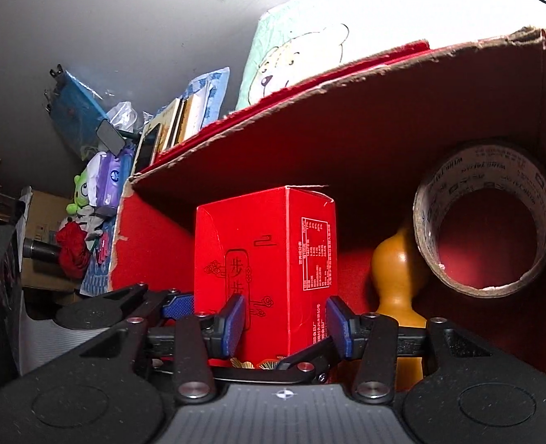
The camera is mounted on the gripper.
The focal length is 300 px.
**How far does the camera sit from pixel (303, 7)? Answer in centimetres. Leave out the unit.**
35.9

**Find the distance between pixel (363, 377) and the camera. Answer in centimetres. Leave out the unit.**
6.0

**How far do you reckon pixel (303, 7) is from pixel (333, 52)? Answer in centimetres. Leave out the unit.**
14.4

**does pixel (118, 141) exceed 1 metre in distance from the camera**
no

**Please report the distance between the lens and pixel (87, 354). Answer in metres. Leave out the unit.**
0.063

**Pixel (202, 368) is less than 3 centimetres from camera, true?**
no

